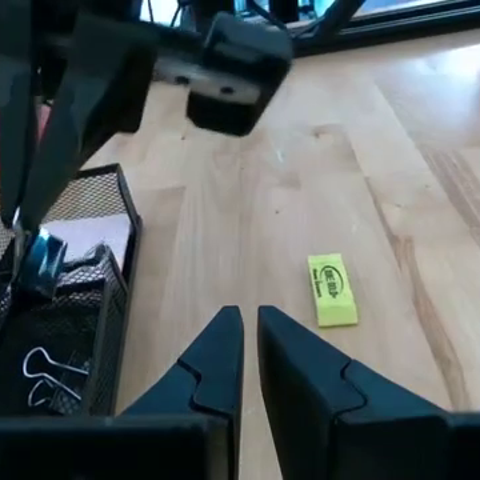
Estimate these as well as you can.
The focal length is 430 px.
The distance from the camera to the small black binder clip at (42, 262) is 15.8 cm.
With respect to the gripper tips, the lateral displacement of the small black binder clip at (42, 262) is 7.0 cm to the left.
